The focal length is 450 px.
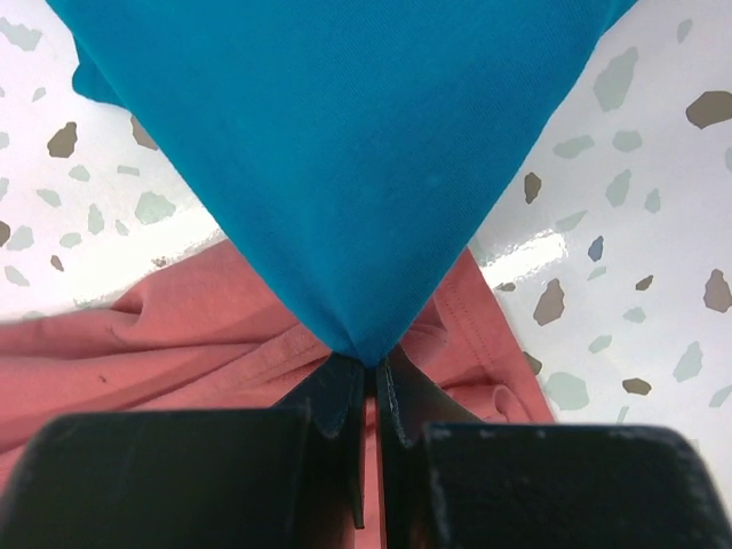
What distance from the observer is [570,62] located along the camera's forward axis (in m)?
0.181

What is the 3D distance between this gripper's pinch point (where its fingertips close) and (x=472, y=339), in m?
0.078

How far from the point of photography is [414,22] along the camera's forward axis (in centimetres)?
17.7

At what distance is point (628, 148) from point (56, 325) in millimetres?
277

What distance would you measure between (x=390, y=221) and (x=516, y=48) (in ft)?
0.281

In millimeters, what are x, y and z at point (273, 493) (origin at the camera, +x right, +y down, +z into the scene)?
(-7, 15, 31)

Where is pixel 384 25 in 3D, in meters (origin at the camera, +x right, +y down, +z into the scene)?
(0.004, -0.102, 0.177)

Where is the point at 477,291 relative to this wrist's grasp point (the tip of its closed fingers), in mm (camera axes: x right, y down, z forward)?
(48, -14, 56)

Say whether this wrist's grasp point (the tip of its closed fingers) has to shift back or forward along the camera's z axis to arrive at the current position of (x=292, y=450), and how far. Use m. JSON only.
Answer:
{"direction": "back", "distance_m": 0.115}

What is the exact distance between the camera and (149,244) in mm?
214

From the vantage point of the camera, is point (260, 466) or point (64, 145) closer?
point (260, 466)

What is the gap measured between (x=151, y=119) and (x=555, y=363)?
0.212 metres

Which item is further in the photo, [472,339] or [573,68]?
[472,339]

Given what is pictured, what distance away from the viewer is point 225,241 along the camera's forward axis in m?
0.206

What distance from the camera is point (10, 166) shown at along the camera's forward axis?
0.209 meters

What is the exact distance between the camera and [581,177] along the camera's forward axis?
0.193m

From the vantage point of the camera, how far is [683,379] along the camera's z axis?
0.697 feet

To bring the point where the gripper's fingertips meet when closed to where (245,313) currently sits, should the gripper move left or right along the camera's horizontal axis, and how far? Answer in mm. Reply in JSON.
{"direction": "left", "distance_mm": 59}

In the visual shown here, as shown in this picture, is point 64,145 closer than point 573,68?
No

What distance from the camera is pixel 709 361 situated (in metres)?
0.210

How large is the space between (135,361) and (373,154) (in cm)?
14.8

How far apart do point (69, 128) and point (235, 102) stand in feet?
0.271

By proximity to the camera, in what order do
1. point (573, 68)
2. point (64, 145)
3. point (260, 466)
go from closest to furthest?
point (260, 466) < point (573, 68) < point (64, 145)

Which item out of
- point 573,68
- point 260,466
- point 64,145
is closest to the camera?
point 260,466

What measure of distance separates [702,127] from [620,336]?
96 mm

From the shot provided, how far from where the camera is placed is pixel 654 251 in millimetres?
199

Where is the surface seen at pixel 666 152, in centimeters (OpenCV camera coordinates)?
(12.3, -5.5, 18.8)
